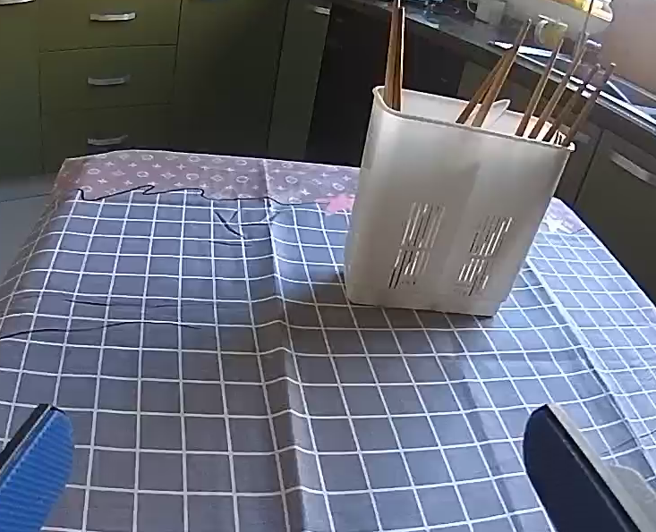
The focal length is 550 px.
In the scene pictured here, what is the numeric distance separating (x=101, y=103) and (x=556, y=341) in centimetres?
169.2

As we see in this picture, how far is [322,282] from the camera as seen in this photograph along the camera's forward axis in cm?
44.3

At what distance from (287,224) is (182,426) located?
24.7 cm

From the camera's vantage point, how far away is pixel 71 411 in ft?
0.959

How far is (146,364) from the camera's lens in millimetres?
336

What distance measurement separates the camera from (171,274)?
417 millimetres

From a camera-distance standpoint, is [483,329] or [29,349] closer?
[29,349]

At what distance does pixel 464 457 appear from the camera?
321mm

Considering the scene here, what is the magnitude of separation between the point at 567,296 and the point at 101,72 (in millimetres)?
1631

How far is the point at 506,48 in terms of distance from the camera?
3.930 ft

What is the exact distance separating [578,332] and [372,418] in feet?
0.750

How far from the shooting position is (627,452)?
337 mm

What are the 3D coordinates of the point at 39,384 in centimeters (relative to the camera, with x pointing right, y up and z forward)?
(-17.7, -7.4, 30.2)

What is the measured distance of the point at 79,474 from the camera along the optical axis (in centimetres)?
25.9

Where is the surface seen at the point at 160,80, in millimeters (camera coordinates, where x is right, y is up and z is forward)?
(-569, 637, 1755)

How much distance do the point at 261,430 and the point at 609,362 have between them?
11.80 inches

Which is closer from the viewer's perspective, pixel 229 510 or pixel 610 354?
pixel 229 510

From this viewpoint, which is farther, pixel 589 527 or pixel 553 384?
pixel 553 384

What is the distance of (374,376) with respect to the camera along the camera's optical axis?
36.6 cm

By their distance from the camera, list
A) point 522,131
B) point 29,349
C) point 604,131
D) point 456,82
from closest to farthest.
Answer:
point 29,349
point 522,131
point 604,131
point 456,82

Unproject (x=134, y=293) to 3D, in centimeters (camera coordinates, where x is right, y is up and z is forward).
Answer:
(-14.2, -2.1, 38.9)

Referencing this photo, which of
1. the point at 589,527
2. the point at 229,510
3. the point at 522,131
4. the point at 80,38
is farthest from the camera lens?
the point at 80,38

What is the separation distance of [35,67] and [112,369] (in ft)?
5.133
